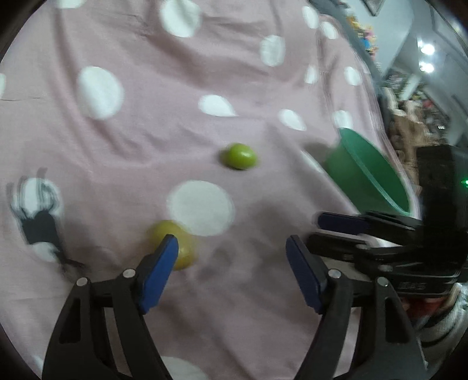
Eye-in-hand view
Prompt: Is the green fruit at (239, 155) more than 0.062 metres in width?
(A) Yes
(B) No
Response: B

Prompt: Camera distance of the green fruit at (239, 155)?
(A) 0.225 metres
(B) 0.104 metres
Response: A

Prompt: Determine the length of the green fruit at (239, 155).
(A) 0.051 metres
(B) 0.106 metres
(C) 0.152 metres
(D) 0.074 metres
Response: A

